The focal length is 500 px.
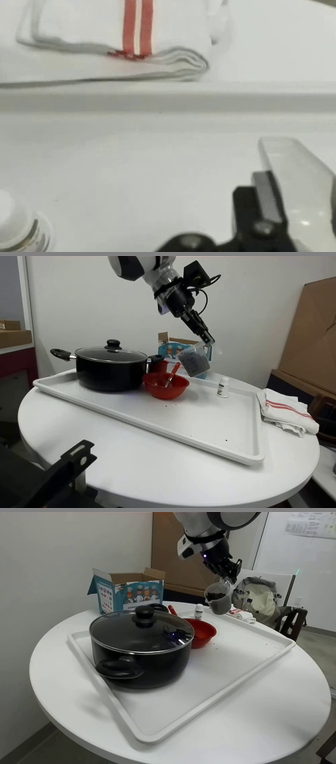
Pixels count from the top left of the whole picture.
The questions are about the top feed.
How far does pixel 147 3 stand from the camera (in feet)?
1.511

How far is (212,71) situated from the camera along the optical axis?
463 millimetres

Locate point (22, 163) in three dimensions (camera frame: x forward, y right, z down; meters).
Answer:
(0.412, -0.116, 0.031)

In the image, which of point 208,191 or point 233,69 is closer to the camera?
point 208,191

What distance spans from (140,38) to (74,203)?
0.148 m

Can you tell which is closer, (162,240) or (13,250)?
(13,250)

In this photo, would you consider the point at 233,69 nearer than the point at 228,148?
No

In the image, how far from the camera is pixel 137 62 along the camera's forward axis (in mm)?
425

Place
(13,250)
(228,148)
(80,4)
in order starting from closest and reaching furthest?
(13,250), (228,148), (80,4)

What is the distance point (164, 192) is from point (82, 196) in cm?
6.4

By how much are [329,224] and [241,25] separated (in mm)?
375

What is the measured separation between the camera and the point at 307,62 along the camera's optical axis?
0.465m

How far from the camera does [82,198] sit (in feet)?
1.283

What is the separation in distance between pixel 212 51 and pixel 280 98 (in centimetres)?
9.4

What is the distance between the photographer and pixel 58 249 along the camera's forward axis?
0.369 metres

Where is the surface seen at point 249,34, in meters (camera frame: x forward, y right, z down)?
(0.490, 0.081, -0.090)

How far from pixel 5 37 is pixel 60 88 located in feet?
0.218

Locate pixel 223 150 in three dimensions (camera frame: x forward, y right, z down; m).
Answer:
(0.407, 0.046, 0.021)

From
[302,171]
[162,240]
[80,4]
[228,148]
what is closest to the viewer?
[302,171]

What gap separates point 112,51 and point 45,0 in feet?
0.265

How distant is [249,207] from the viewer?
146 millimetres

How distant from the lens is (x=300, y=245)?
13.9 centimetres

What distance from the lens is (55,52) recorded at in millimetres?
422
